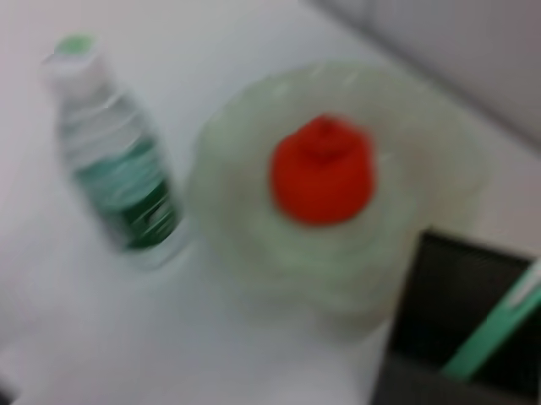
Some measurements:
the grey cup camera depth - Grey cup not visible.
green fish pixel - Not in frame.
camera range to the point at [401, 232] - 402 millimetres.
bottle pixel - [117, 186]
